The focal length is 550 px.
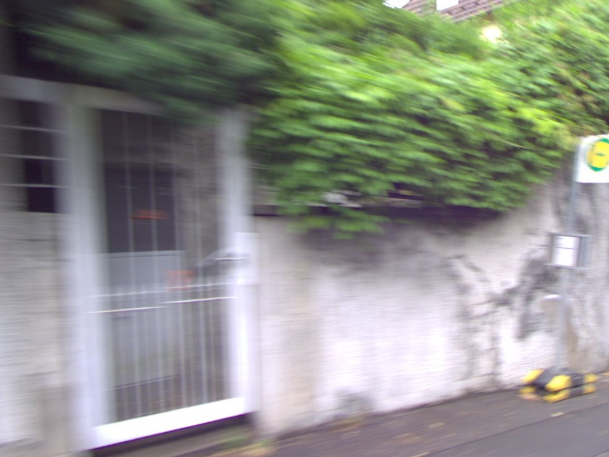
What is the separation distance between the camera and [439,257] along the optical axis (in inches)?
198

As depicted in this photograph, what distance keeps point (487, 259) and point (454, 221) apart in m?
0.64

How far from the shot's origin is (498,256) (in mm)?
5442

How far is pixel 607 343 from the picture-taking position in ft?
21.2

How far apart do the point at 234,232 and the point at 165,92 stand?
1.18m

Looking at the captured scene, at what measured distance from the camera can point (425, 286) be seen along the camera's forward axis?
4897 mm

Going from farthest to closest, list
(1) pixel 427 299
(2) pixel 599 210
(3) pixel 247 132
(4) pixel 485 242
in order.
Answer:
(2) pixel 599 210, (4) pixel 485 242, (1) pixel 427 299, (3) pixel 247 132

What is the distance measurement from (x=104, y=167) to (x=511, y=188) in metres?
3.77

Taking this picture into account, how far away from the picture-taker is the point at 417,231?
193 inches

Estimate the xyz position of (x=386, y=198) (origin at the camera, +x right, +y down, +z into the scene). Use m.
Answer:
(0.68, -0.24, 4.56)

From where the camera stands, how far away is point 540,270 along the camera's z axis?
19.0 feet

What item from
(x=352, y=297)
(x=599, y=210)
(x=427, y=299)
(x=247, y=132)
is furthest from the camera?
(x=599, y=210)

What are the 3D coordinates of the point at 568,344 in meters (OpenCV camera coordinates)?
(3.08, 1.31, 6.05)

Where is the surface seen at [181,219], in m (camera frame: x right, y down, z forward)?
(-1.20, -0.08, 5.74)

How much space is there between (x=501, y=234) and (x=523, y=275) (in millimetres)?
558

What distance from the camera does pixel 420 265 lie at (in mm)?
4878

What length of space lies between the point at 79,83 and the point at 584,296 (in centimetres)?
562

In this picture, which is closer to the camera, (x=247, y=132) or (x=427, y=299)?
(x=247, y=132)

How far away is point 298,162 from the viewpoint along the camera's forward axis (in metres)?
4.04

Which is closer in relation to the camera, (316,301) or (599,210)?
(316,301)

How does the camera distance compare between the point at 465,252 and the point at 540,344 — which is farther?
the point at 540,344

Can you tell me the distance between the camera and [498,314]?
17.7ft

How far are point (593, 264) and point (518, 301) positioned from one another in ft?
5.05
